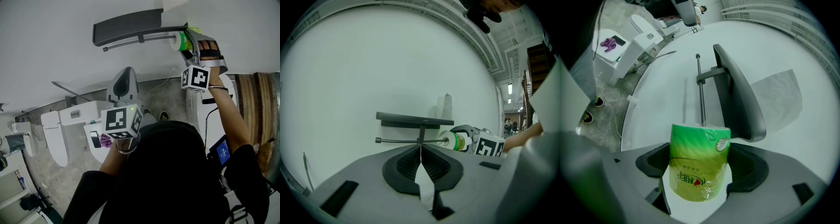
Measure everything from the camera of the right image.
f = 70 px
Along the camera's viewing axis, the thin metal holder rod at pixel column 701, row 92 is 14 centimeters out.
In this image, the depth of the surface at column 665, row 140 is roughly 22 centimeters.
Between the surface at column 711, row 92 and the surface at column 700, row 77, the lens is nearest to the surface at column 700, row 77.
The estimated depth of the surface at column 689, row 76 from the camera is 29 centimeters.
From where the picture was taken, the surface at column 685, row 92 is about 27 centimeters away.
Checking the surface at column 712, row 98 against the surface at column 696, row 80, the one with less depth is the surface at column 712, row 98.
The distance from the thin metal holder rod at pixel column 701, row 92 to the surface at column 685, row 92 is 15 centimeters.
